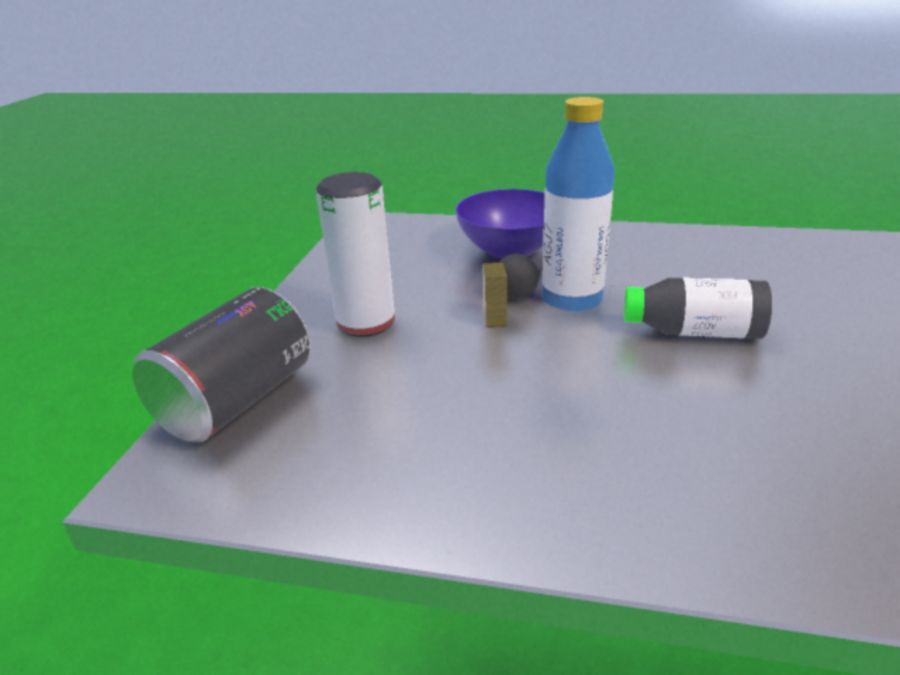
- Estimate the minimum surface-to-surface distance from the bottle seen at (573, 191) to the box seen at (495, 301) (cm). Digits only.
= 4
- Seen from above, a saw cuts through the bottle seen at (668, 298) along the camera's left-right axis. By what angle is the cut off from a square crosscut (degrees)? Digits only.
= 80
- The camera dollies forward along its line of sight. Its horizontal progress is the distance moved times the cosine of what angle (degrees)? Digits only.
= 32
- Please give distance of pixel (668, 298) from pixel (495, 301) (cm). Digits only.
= 14
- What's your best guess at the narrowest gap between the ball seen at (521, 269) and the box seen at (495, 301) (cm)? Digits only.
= 1
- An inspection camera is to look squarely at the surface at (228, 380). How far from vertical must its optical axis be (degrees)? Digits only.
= 72
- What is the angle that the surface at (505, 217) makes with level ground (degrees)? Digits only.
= 51
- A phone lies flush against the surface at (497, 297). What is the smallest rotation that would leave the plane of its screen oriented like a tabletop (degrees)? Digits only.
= 90
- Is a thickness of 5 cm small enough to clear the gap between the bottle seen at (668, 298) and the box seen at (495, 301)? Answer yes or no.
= Yes.
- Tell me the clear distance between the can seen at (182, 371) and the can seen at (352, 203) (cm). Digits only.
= 6
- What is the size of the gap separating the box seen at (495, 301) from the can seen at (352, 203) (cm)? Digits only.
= 8
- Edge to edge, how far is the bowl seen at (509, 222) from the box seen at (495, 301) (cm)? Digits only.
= 8
